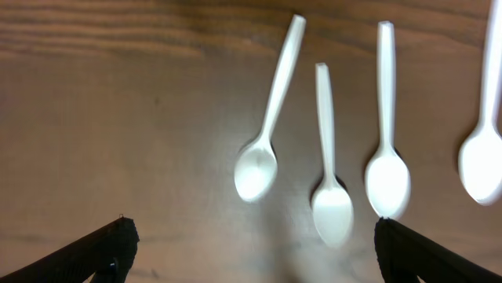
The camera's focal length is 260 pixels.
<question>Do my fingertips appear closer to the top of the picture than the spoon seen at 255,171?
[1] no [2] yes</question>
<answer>1</answer>
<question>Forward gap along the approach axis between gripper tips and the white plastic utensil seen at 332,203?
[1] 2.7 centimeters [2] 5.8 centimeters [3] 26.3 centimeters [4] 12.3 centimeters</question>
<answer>4</answer>
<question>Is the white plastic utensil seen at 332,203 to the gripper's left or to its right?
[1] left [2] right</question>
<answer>2</answer>
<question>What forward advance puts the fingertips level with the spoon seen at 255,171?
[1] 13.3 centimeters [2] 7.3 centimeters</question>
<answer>1</answer>
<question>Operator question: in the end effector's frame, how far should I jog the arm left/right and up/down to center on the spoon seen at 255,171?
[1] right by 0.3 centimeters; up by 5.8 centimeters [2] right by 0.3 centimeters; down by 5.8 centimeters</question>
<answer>2</answer>
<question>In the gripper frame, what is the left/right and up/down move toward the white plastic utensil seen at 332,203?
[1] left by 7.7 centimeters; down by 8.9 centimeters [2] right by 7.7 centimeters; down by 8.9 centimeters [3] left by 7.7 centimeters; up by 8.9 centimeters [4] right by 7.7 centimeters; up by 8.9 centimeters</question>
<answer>2</answer>
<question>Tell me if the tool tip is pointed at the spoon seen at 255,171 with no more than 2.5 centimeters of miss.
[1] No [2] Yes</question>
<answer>1</answer>
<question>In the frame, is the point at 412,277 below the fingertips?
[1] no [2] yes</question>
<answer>2</answer>
